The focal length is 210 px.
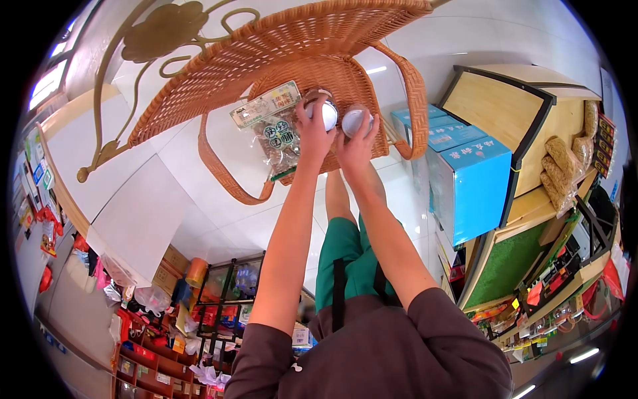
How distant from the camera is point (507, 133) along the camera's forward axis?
45.9 cm

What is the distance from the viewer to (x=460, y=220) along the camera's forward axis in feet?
1.932

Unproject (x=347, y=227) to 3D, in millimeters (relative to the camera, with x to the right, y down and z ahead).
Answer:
(79, 65, 733)

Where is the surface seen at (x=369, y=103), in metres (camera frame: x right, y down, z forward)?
(0.133, -0.318, 0.550)

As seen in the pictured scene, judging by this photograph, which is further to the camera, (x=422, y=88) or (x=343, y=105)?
(x=343, y=105)

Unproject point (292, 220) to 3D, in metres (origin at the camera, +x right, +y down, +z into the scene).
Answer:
(-0.056, 0.019, 0.336)

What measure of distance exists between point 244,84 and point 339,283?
585mm

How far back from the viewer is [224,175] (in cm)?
47.5

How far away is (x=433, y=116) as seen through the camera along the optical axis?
79.2cm

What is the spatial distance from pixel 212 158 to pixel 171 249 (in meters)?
1.963

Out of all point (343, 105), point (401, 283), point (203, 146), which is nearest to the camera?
point (401, 283)

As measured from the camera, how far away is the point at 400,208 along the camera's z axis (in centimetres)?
164.1

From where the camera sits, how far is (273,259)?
305 millimetres

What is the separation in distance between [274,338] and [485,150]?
2.263ft

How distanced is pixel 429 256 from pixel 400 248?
1.875 meters

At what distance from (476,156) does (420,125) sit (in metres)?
0.232

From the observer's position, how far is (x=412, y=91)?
1.105 feet

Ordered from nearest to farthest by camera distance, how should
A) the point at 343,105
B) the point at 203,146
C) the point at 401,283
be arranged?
the point at 401,283 < the point at 203,146 < the point at 343,105

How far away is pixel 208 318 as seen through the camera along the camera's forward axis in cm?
139.5

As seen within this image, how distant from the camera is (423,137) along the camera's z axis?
0.427 meters

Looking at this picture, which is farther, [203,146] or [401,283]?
[203,146]

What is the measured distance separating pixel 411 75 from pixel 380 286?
495mm
